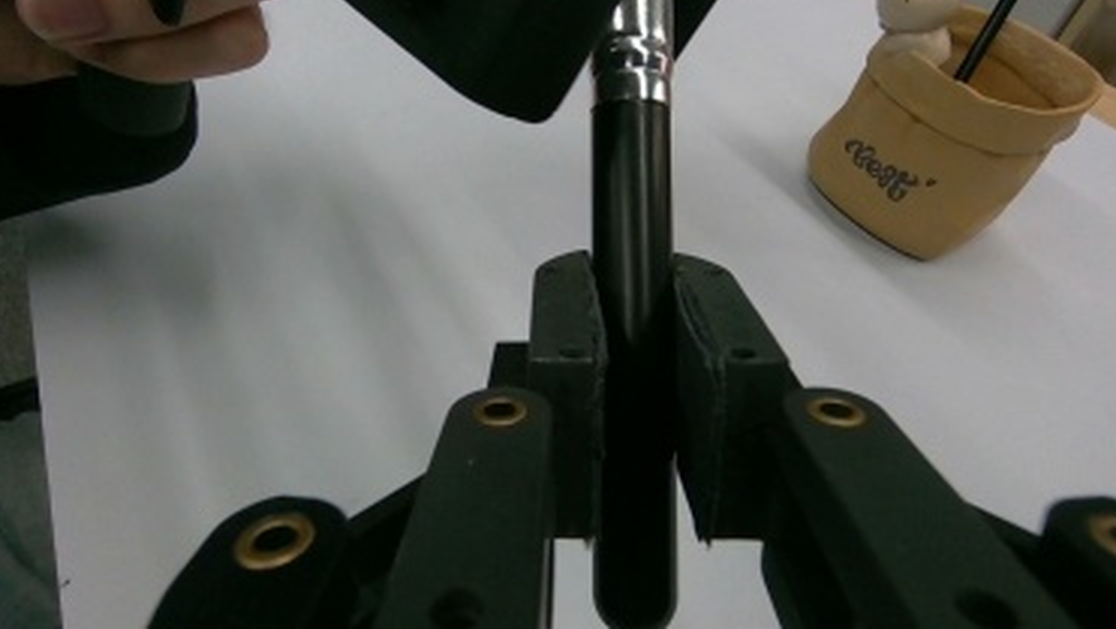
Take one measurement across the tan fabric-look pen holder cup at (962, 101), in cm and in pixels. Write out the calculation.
Actual span ≈ 9.8 cm
Opposite edges: (858, 221), (1026, 29)
Span in the image = √((1026 − 858)² + (221 − 29)²) = 255 px
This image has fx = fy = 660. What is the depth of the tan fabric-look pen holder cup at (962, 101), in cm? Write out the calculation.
Depth = focal length × actual span / span in the image = 660 × 9.8 / 255 = 25.4 cm
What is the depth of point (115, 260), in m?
0.240
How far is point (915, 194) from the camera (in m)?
0.255
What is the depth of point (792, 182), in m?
0.305
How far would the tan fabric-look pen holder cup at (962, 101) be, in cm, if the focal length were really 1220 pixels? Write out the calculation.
Depth = focal length × actual span / span in the image = 1220 × 9.8 / 255 = 46.9 cm
